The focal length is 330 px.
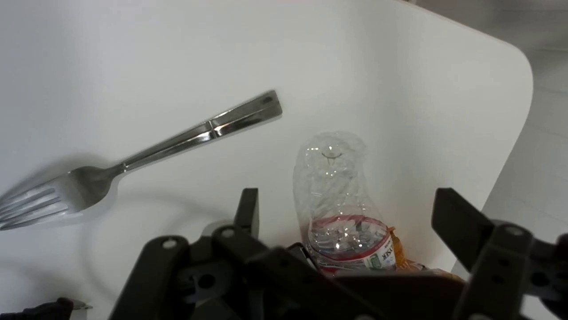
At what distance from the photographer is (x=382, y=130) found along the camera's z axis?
0.306 m

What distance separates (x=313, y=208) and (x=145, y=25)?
0.673 ft

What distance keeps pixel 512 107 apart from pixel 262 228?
0.983 feet

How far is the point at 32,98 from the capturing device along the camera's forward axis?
197mm

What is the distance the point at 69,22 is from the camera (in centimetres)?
18.9

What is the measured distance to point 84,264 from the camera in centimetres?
25.3

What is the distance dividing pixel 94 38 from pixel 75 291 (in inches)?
7.68

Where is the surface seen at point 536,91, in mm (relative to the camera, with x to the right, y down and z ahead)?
(573, -160, 746)

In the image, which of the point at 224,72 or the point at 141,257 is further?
the point at 224,72

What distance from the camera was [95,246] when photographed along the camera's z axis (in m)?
0.250

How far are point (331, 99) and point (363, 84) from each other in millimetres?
32

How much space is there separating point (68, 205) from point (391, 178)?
28.1 centimetres

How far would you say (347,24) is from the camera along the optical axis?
0.824 feet

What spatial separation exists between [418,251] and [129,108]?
14.05 inches

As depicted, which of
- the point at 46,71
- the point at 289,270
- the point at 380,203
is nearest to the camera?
the point at 289,270

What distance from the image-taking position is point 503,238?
111 millimetres

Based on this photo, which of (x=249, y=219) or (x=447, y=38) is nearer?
(x=249, y=219)

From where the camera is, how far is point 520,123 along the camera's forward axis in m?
0.373

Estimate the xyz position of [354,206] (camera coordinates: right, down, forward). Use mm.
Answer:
(69, 45, 329)

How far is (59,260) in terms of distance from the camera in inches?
9.62

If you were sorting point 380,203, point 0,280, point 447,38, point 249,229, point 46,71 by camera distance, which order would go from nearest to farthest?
point 249,229, point 46,71, point 0,280, point 447,38, point 380,203

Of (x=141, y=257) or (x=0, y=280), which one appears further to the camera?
(x=0, y=280)

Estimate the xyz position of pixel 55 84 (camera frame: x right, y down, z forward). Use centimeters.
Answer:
(-14.1, -4.7, 19.9)
